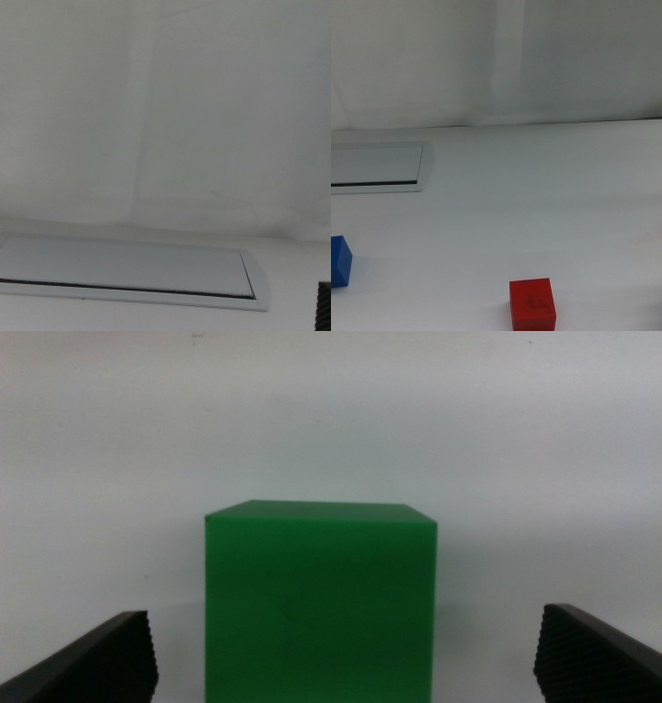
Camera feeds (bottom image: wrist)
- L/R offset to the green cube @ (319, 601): left 1cm
